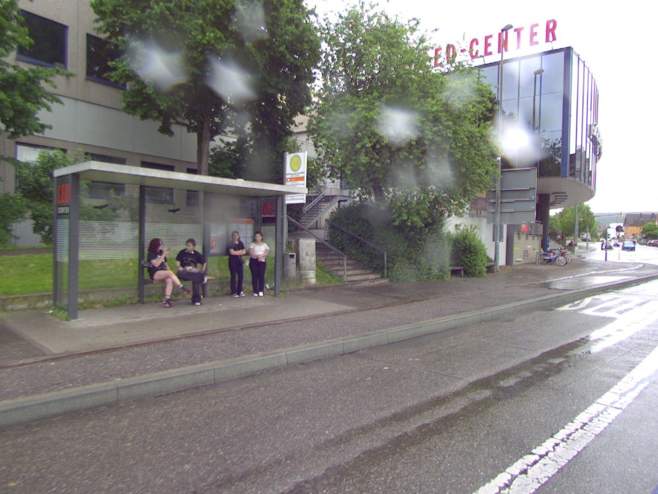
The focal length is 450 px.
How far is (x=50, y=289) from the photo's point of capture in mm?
8546

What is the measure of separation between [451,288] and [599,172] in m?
24.6

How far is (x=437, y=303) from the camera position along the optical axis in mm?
10158

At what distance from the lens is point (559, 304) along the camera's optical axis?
38.6 ft

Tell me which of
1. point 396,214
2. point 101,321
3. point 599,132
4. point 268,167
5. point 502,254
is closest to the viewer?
point 101,321

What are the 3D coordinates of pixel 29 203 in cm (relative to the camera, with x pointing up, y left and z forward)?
(122, 869, 1309)

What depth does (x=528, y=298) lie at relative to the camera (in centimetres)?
1102

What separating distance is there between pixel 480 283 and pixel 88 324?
12.3 meters

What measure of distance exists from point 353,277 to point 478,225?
32.2 ft

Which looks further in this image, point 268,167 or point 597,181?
point 597,181

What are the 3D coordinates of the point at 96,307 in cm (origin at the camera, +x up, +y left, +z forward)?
(-110, 445, 861)

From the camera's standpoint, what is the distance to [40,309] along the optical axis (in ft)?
26.7

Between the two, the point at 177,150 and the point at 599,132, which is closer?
the point at 177,150

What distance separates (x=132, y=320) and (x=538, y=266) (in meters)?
23.8

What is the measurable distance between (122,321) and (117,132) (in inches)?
564

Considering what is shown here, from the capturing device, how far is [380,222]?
16164 millimetres

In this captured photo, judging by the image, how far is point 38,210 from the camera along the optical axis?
12903mm

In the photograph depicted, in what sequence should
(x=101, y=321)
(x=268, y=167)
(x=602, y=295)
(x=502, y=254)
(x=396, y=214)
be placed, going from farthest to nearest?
(x=502, y=254) > (x=268, y=167) > (x=396, y=214) > (x=602, y=295) > (x=101, y=321)

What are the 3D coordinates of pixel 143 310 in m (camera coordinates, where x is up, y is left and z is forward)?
(-1.14, 3.47, 8.41)

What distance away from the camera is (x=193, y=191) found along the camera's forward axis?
32.8 ft

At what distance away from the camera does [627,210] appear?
72.2 metres

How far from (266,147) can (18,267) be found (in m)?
12.2

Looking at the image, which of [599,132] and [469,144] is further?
[599,132]
